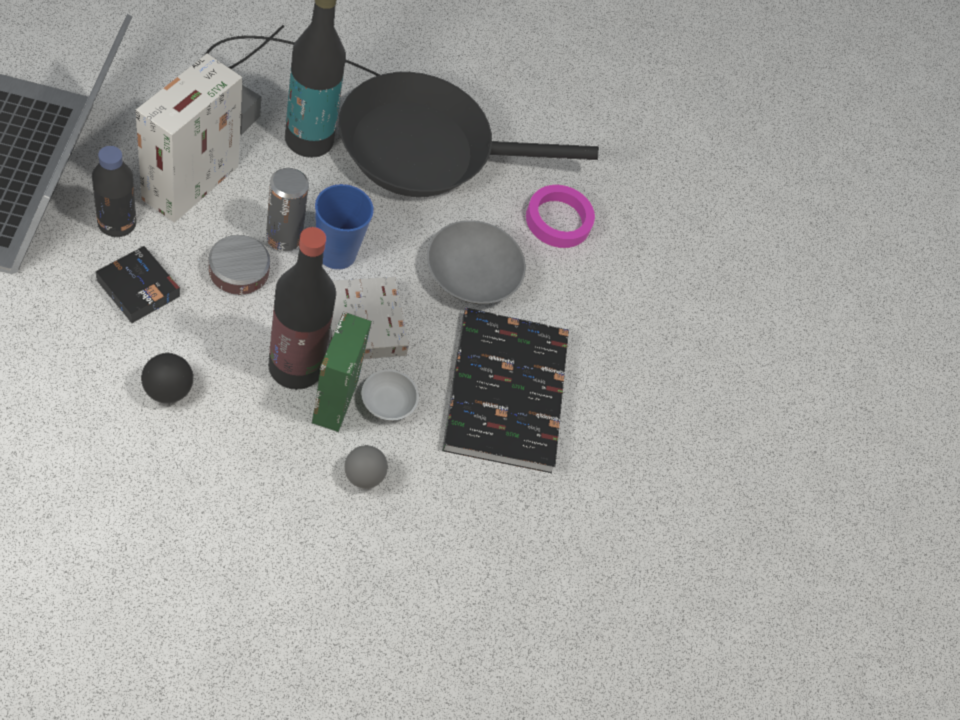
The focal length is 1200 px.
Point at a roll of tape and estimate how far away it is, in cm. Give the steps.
Location: (566, 198)
Opposite edges: (529, 204), (591, 228)
Apparent size = sqrt((591 - 529)**2 + (228 - 204)**2) = 66 px
Actual size ~ 10.2 cm
Distance = focal length * actual size / apparent size = 1200 * 10.2 / 66 = 185.5 cm
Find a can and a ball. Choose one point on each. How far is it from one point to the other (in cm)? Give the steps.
Can: pixel (239, 264), depth ~ 168.3 cm
Ball: pixel (167, 378), depth ~ 154.2 cm
Offset in the image plane ~ 17.0 cm
Depth offset = 168.3 - 154.2 = 14.1 cm
Straight-line distance = sqrt(offset in the image plane**2 + depth offset**2) = sqrt(17.0**2 + 14.1**2) = 22.1 cm
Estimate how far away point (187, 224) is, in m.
1.741
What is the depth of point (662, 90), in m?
2.071
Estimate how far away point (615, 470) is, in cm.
167.6
